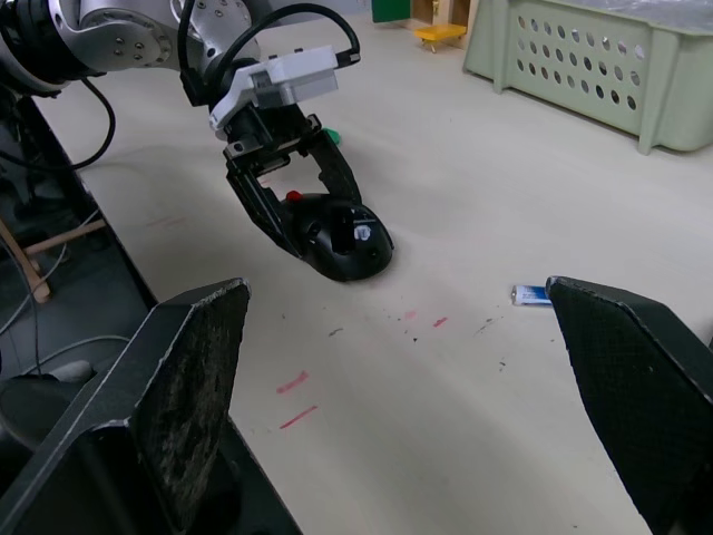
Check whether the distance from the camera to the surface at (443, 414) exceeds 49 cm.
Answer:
No
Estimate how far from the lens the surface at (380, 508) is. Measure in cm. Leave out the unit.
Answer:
19.2
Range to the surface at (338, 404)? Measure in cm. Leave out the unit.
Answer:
23.2
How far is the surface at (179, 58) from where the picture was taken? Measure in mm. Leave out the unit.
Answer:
298
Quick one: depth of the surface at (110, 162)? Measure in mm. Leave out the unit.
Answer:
448
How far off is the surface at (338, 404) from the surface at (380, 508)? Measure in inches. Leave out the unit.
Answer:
2.2
